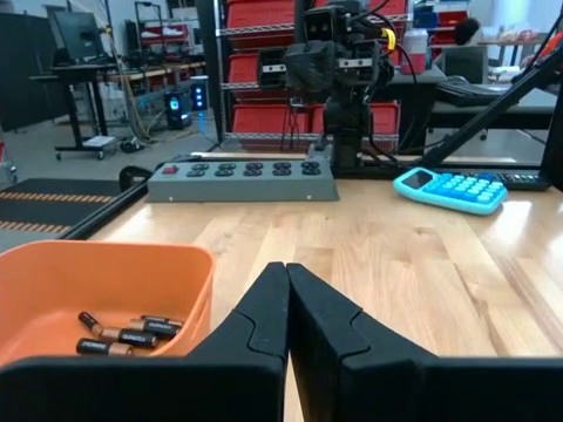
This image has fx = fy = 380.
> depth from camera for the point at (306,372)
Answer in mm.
~82mm.
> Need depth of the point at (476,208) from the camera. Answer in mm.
~566mm.
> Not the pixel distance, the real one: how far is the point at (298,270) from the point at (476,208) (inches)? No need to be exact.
~21in.
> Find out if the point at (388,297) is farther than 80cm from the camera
No.
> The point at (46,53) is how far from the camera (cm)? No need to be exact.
~481cm.
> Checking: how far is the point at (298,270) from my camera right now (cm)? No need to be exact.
~10cm.
